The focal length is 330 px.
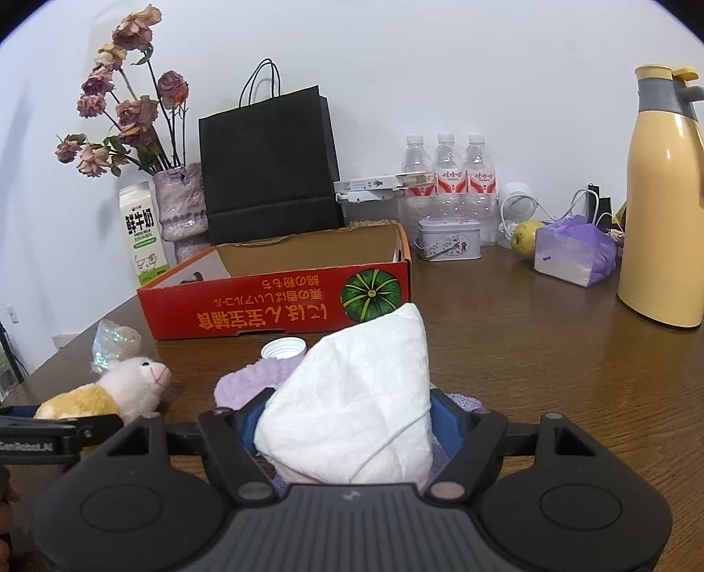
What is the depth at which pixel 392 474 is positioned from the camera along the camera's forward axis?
99 millimetres

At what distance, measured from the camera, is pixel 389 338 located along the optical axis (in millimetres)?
143

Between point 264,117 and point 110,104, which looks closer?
point 264,117

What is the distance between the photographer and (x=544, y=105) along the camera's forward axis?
19.74 inches

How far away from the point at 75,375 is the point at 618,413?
57.7cm

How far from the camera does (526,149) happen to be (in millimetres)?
554

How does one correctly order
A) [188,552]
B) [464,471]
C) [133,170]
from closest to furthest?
[188,552], [464,471], [133,170]

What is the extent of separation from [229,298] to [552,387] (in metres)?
0.32

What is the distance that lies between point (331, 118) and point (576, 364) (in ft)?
2.00

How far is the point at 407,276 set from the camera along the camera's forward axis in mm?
307

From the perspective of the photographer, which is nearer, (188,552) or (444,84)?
(188,552)

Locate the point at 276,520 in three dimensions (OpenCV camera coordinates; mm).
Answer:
(-13, 35, 47)

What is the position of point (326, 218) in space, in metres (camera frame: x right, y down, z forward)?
(-0.046, -0.172, 0.549)

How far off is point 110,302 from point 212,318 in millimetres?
754

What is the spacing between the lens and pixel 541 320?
31.2 cm

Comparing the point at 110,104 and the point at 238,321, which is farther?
the point at 110,104

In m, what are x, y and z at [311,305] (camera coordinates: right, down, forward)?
(-0.042, -0.012, 0.329)

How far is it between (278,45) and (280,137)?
0.27 metres

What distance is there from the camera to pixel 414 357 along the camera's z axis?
138mm

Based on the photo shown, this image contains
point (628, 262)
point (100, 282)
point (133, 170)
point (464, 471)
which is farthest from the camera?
point (100, 282)

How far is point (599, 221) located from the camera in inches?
21.02

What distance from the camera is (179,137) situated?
0.60 metres

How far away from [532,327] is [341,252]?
33.0 cm
